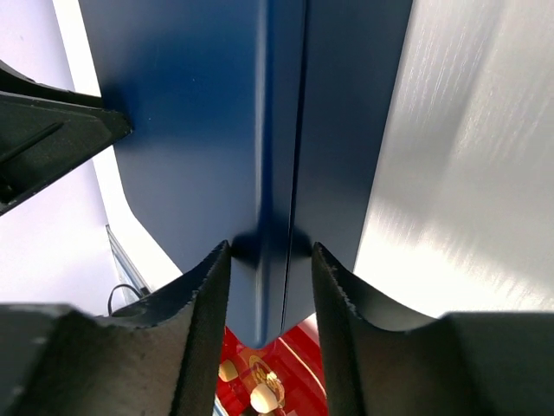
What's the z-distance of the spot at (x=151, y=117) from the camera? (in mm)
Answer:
165 millimeters, roughly.
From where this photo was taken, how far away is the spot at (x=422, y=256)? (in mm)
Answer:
Around 148 millimeters.
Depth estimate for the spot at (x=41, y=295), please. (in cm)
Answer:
Close to 76.9 centimeters.
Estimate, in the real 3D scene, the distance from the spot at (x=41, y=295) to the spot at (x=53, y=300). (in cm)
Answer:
Estimated: 3.3 centimeters.
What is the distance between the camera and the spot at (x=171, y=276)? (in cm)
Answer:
Estimated at 47.3 centimeters.
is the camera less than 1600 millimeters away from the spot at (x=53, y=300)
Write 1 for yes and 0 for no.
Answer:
1
